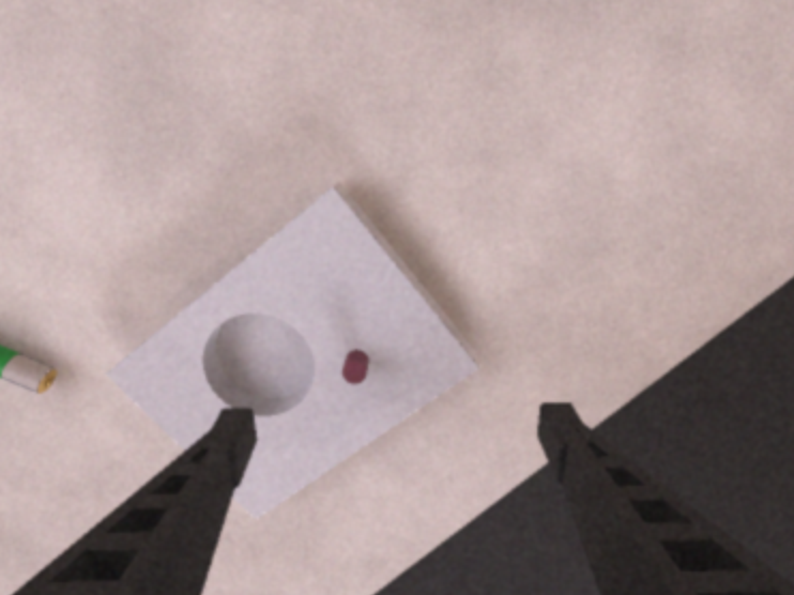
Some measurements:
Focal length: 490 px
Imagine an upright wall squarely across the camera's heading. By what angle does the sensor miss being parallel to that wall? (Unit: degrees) 72
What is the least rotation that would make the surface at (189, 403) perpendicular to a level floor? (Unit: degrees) 90
